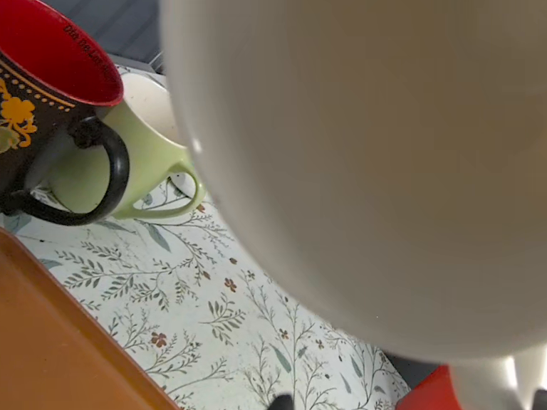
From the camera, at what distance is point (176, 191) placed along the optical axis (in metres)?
0.604

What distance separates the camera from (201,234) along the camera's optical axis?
0.589 metres

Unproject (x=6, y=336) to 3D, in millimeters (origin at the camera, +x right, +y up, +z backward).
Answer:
(-151, -70, -359)

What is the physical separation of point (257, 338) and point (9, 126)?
29.0 centimetres

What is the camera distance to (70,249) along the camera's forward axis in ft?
1.458

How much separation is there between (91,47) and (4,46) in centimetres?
5.3

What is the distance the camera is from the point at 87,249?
0.458 m

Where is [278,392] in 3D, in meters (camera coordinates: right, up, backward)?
(0.012, -0.166, -0.502)

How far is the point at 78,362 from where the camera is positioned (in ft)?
1.241

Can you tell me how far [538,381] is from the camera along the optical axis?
0.311 ft

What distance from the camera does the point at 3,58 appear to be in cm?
33.3

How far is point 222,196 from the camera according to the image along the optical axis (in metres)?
0.091

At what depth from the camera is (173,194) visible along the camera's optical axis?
1.965 feet

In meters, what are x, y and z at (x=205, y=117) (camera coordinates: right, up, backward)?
(-0.011, 0.015, -0.089)
